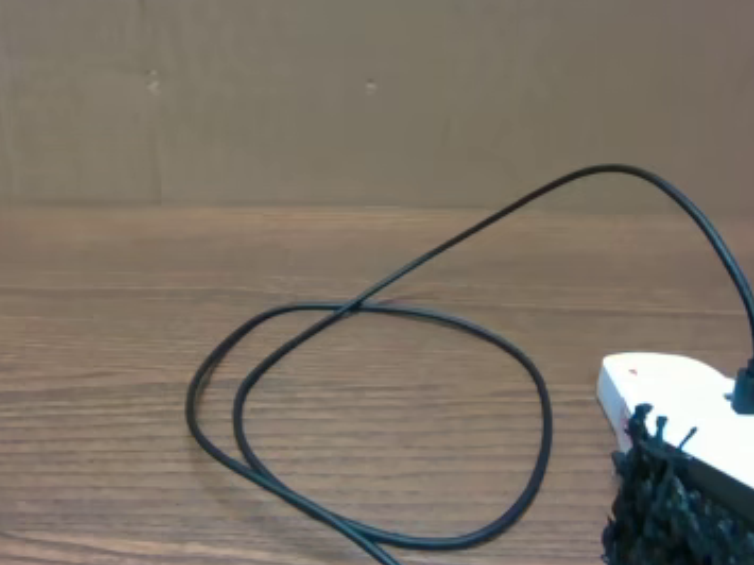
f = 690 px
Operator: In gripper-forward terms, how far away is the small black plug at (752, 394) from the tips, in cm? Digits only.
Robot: 16.0
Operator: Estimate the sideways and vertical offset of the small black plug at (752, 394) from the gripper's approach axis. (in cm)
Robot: right 19.3 / down 11.4
